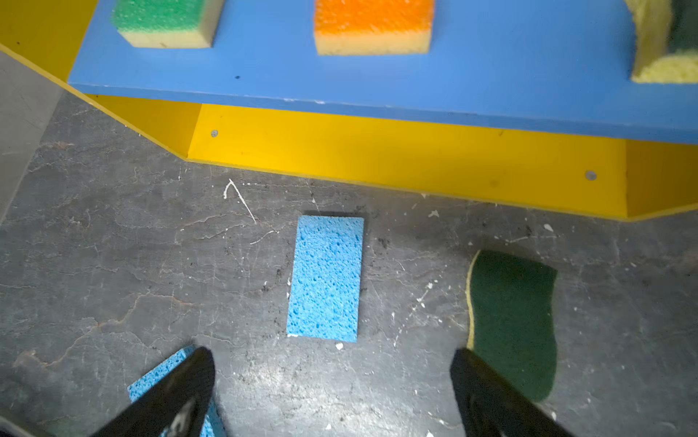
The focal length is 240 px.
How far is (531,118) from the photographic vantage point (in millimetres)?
134

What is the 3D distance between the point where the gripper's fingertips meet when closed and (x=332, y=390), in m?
0.197

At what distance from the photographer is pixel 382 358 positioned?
25.2cm

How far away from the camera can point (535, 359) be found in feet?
0.708

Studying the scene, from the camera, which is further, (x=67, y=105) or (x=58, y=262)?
(x=67, y=105)

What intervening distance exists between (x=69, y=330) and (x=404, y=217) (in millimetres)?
445

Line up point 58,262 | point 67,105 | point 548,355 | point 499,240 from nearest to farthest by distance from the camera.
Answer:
1. point 548,355
2. point 499,240
3. point 58,262
4. point 67,105

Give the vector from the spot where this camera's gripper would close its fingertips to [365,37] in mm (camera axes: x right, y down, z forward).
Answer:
(20, -151, 51)

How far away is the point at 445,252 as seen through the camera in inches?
10.32

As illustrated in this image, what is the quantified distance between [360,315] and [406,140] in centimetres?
19.0

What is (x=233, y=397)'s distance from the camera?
0.268 m

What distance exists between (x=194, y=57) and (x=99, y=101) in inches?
4.57

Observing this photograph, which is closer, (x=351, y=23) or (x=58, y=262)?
(x=351, y=23)

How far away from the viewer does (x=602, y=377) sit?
223 millimetres

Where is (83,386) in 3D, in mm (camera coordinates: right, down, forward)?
(-306, 192, 299)

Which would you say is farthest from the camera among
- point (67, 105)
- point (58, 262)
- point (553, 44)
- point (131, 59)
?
point (67, 105)

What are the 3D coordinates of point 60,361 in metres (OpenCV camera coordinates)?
(-0.348, 0.170, 0.310)

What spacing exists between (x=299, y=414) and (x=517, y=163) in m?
0.334

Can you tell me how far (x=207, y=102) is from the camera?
183 millimetres

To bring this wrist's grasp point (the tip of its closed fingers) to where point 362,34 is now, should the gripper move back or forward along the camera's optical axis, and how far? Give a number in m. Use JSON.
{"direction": "forward", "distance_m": 0.049}

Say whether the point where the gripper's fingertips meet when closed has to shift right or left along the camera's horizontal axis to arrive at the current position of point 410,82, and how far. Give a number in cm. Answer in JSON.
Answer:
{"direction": "right", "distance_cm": 4.8}

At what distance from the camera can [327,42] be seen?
15.1 cm

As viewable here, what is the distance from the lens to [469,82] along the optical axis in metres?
0.143

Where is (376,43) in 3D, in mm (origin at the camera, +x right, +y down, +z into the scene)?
(26, -99, 148)

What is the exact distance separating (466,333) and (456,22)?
24.8 cm

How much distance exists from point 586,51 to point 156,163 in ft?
1.447

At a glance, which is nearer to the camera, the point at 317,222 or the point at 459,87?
the point at 459,87
